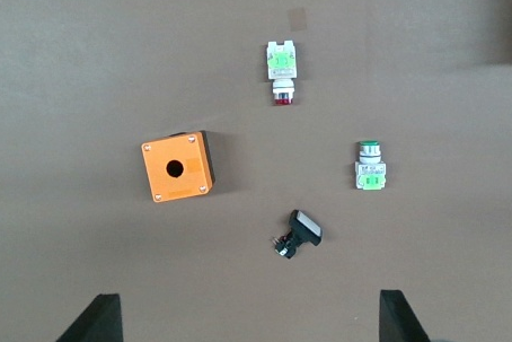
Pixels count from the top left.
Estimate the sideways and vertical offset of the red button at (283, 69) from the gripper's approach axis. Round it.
Right 1cm, up 11cm.
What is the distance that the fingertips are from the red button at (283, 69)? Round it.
43cm.
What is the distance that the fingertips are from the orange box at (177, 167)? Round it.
41cm.
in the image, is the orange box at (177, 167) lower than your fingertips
No.
